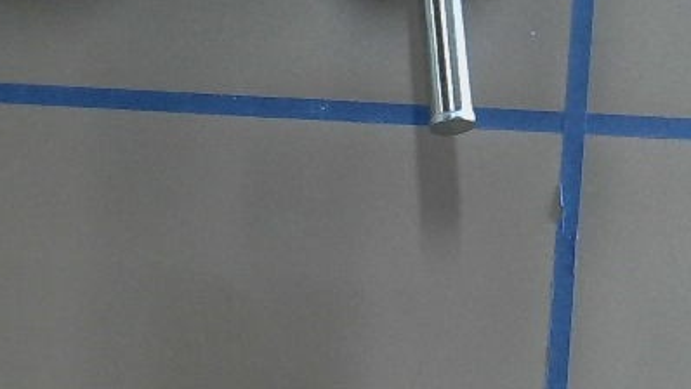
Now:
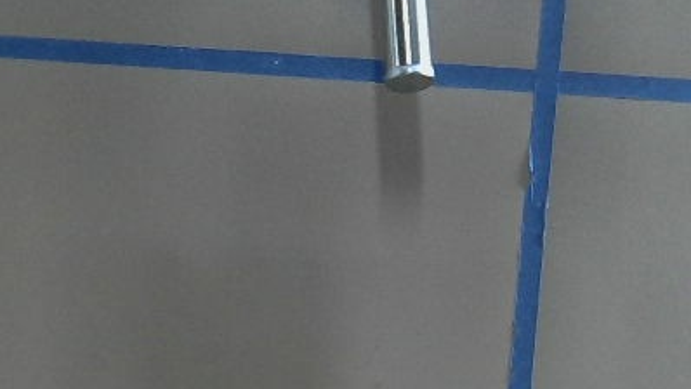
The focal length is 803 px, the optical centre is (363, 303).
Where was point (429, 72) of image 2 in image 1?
[471, 117]
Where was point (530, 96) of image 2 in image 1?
[559, 136]
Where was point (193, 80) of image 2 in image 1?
[246, 125]
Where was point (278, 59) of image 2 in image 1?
[325, 105]
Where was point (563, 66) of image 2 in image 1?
[590, 108]
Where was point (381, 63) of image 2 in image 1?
[421, 108]
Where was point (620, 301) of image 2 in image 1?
[648, 326]
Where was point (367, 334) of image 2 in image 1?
[410, 359]
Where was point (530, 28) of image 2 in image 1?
[558, 74]
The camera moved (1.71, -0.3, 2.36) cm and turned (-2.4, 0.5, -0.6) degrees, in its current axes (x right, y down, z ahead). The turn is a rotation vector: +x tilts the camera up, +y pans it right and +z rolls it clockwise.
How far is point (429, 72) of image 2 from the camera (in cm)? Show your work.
In image 1: (471, 117)
Lens distortion: small
Corrected for the turn = (471, 117) rotated by (2.4, -0.5, 0.6) degrees = (467, 83)
Shift in x = 467 − 429 = 38 px
Pixels from centre = 467 − 363 = 104 px
Depth = (focal length × move right − pixels from centre × move ahead) ÷ shift = (803 × 1.71 − 104 × 2.36) ÷ 38 = (1373.13 − 245.44) ÷ 38 = 1127.69 ÷ 38 = 29.7 cm
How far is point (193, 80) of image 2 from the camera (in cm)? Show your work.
In image 1: (246, 125)
Lens distortion: small
Corrected for the turn = (246, 125) rotated by (2.4, -0.5, 0.6) degrees = (240, 88)
Shift in x = 240 − 193 = 47 px
Pixels from centre = 240 − 363 = -123 px
Depth = (focal length × move right − pixels from centre × move ahead) ÷ shift = (803 × 1.71 − (-123) × 2.36) ÷ 47 = (1373.13 − (-290.28)) ÷ 47 = 1663.41 ÷ 47 = 35.4 cm
